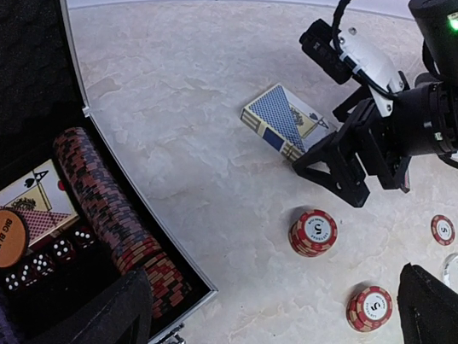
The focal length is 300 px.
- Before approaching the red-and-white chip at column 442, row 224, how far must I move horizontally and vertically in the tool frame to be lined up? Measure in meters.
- Shift 0.21 meters right and 0.15 meters down.
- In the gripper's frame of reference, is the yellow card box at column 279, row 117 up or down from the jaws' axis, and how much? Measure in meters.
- It's 0.04 meters down.
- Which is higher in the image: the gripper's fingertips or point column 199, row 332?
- The gripper's fingertips are higher in the image.
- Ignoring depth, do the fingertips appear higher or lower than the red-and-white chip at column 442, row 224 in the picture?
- In the picture, the fingertips appear lower than the red-and-white chip at column 442, row 224.
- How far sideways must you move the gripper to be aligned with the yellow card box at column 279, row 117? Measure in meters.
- 0.01 meters right, more or less.
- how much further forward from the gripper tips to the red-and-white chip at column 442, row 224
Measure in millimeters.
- Approx. 178 millimeters.
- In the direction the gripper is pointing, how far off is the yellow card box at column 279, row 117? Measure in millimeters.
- Still 243 millimeters.
